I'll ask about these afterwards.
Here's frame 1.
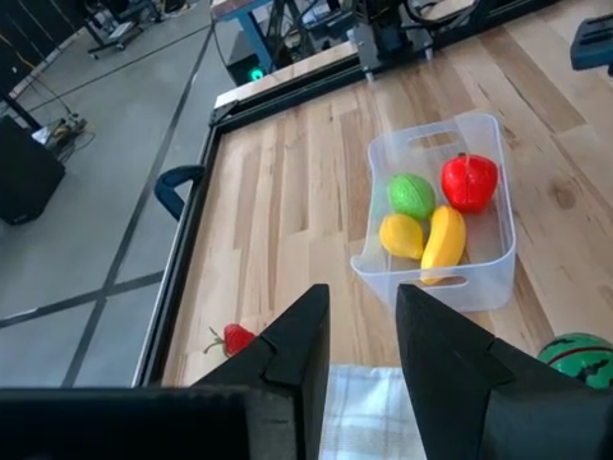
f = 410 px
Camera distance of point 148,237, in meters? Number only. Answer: 2.379
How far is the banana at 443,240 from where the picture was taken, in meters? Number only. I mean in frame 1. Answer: 0.386
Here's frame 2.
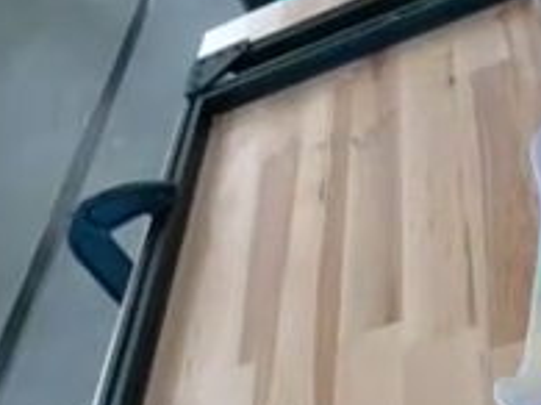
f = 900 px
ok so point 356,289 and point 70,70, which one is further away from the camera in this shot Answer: point 70,70
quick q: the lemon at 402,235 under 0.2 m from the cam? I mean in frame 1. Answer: No.
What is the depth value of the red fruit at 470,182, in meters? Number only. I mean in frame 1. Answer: 0.387
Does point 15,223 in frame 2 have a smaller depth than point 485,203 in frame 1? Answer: No.
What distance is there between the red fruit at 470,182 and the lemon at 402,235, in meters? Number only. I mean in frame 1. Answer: 0.082
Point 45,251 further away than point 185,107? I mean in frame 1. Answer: No.
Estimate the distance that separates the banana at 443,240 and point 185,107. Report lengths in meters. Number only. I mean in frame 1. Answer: 3.430
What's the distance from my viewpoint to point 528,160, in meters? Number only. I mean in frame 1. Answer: 0.456
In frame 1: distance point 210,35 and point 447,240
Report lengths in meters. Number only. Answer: 4.820
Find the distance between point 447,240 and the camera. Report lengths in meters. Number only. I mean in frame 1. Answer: 0.385
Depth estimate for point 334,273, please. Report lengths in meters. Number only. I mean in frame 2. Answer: 0.600
